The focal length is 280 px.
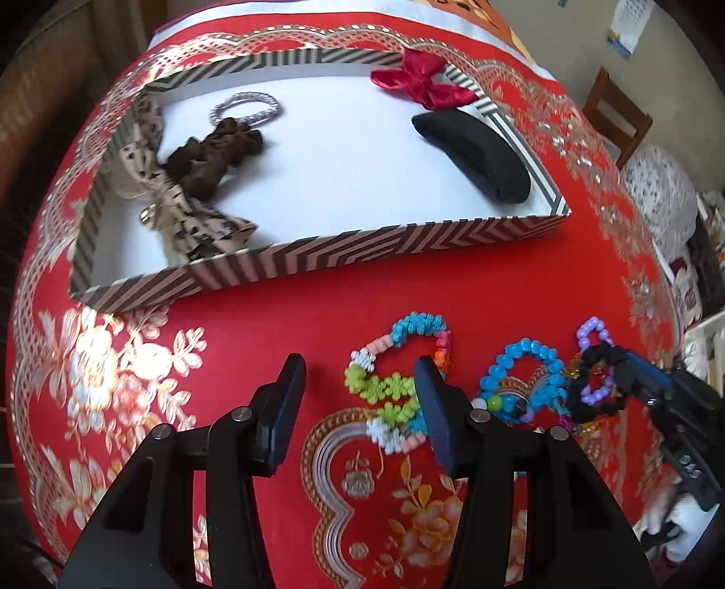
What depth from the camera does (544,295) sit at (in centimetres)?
17.4

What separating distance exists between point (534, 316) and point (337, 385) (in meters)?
0.14

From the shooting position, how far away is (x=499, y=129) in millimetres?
203

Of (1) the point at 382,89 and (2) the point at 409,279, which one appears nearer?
(2) the point at 409,279

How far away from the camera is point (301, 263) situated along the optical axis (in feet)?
0.44

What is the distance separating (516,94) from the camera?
28.7 centimetres

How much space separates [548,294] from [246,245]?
21.0 centimetres

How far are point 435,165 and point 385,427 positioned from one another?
0.608 ft

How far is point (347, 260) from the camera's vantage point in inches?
5.74

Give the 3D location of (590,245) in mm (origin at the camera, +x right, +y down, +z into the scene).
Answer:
(235, -52, 209)

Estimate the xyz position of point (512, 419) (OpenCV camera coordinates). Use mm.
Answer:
(86, 69, 129)

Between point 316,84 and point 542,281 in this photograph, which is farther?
point 316,84

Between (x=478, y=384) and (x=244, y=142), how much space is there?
213 mm

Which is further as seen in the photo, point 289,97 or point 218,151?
point 289,97

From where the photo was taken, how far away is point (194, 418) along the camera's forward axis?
0.378 feet

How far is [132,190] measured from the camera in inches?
5.04

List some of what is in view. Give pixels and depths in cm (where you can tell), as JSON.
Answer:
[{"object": "red satin bow", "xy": [422, 86], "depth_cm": 19.2}, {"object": "blue bead bracelet", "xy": [521, 376]}, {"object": "multicoloured flower-bead bracelet", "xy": [399, 381]}, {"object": "white floor", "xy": [336, 166], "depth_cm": 17.8}, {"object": "brown scrunchie", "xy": [213, 154], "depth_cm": 14.3}, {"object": "leopard-print bow", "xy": [181, 213], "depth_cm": 12.6}]

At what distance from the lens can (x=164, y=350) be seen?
123 mm
